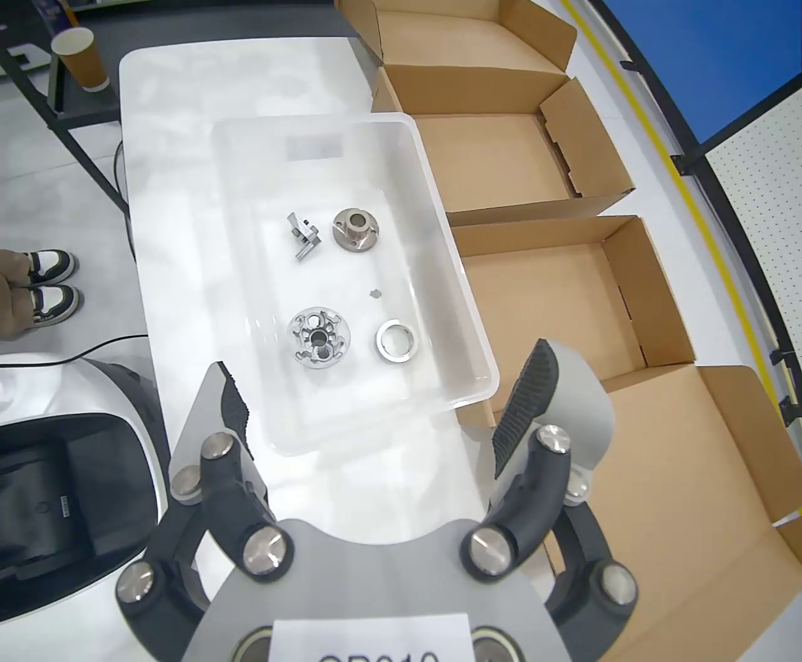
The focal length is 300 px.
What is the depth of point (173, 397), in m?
0.274
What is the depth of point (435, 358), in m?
0.346
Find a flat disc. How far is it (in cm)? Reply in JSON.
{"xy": [320, 335], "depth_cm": 28.3}
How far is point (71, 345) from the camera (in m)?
0.796
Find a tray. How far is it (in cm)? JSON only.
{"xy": [431, 188], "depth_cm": 29.5}
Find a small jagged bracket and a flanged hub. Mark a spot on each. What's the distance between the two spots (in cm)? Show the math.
Small jagged bracket: pixel (304, 238), depth ≈ 34.2 cm
Flanged hub: pixel (354, 230), depth ≈ 34.6 cm
Difference in the image plane ≈ 5.8 cm
Depth difference = 34.6 - 34.2 = 0.4 cm
Straight-line distance = √(difference in the image plane² + depth difference²) = √(5.8² + 0.4²) = 5.8 cm
